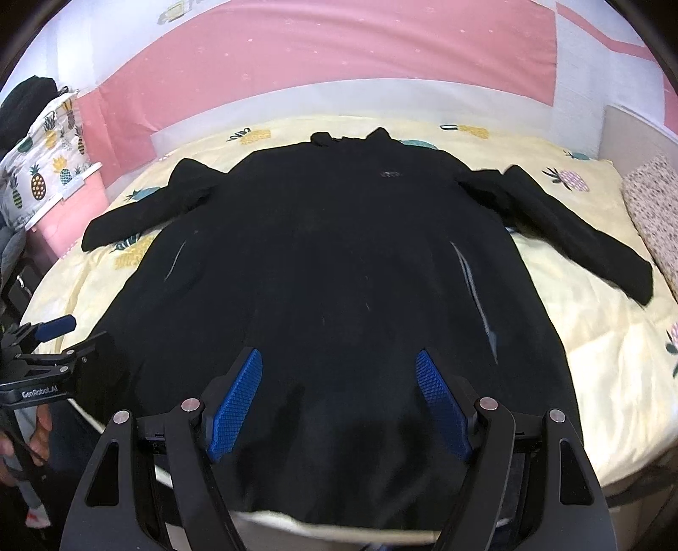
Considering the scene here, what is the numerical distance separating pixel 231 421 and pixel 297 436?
0.245ft

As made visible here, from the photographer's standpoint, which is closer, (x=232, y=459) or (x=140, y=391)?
(x=232, y=459)

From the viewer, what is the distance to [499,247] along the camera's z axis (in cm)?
25.9

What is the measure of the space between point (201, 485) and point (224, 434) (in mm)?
27

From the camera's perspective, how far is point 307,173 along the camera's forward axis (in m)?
0.440

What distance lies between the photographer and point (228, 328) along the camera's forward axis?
8.13 inches

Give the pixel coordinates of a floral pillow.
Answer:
(653, 199)

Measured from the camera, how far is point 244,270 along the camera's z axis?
0.865ft

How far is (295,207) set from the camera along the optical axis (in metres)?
0.359

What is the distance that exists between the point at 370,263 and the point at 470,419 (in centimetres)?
20.2

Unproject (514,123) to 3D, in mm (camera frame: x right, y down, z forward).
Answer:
(659, -597, 660)

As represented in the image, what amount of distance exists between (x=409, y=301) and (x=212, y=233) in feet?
0.902

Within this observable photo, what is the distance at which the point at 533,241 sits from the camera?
31.2 centimetres

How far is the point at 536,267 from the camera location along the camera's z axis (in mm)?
276

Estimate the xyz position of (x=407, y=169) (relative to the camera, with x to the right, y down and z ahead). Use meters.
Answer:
(0.129, -0.209, 0.431)

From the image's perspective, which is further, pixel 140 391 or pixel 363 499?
pixel 140 391

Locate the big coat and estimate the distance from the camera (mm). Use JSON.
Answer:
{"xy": [331, 271], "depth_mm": 247}

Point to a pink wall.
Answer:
(339,55)

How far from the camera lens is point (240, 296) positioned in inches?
9.17

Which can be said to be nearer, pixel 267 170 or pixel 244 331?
pixel 244 331

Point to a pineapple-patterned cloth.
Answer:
(47, 140)
